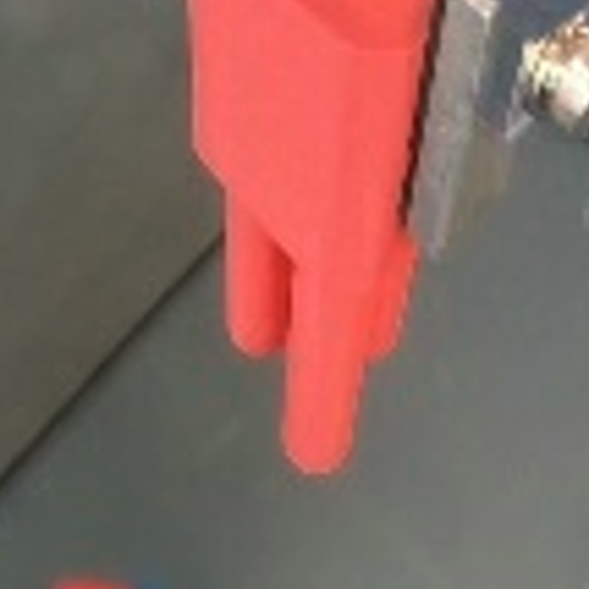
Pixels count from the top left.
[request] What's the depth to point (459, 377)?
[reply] Roughly 47.7 centimeters.
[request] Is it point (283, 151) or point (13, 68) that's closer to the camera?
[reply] Point (283, 151).
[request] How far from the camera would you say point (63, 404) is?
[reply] Roughly 45.3 centimeters.
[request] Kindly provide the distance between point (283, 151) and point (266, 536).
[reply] Roughly 31.4 centimeters.
